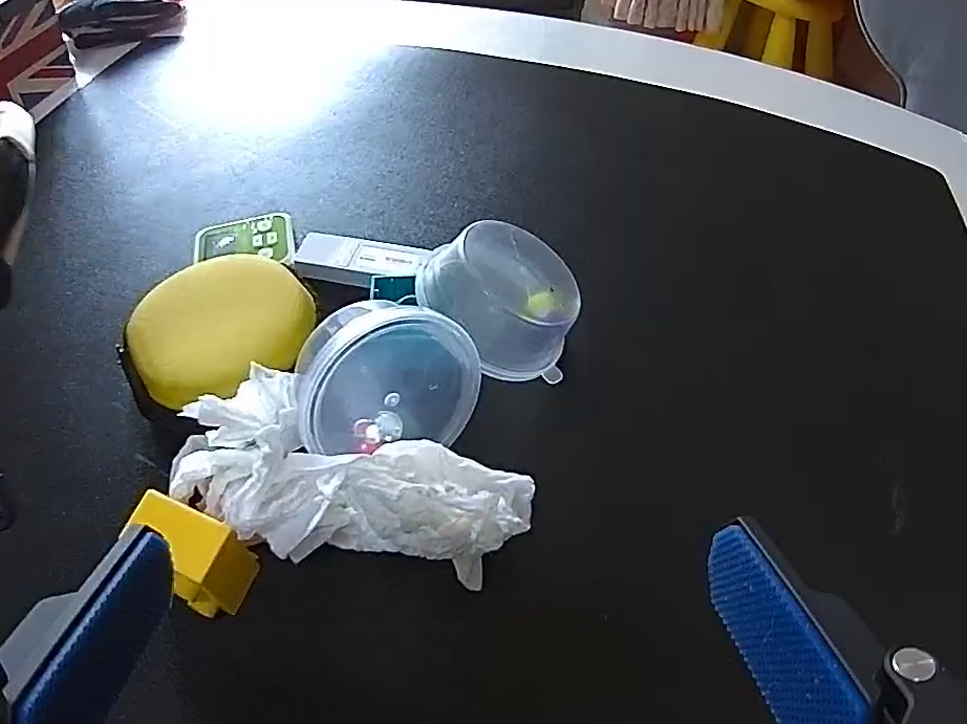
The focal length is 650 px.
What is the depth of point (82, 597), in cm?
8.2
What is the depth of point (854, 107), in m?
0.384
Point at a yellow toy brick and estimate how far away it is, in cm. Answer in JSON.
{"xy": [213, 566], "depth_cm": 16.3}
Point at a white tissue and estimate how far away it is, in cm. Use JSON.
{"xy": [423, 500], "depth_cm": 16.8}
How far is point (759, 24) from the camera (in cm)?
118.0
